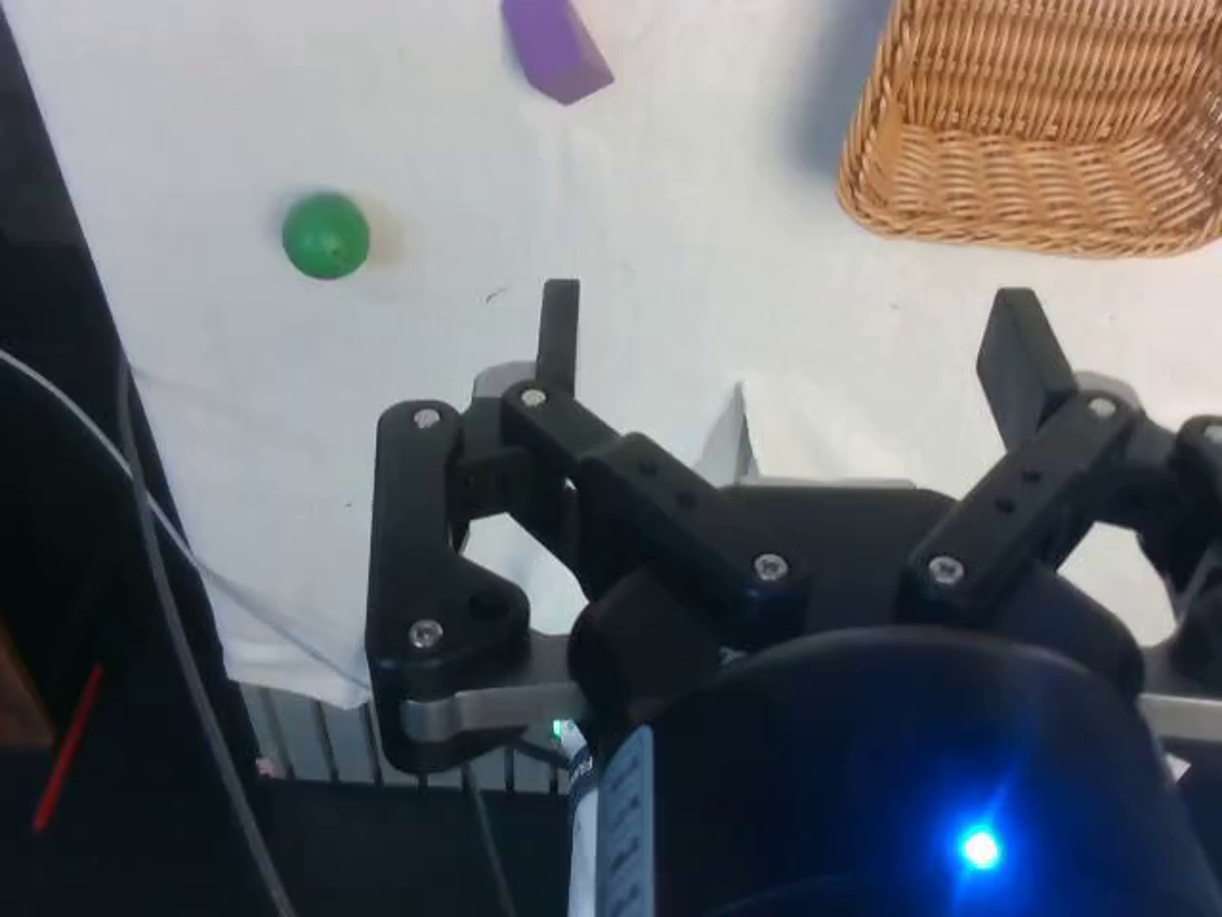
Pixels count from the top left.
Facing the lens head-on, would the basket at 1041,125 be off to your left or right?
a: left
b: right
a
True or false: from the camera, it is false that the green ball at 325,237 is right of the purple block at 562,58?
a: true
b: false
a
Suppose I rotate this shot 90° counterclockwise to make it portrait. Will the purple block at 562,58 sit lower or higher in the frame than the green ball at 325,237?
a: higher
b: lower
a
